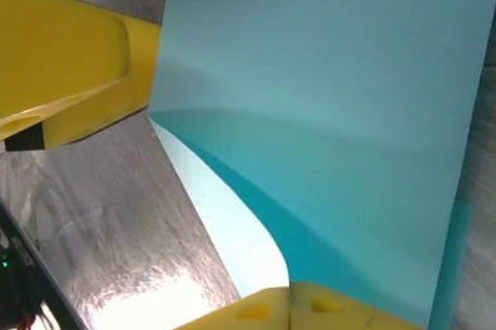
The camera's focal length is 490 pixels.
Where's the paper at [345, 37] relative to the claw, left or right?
Right, that's it.

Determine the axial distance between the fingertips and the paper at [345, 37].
Close to 4.9 centimeters.

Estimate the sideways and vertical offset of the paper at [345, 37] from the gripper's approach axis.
The gripper should go 1.4 centimeters right and 4.0 centimeters up.

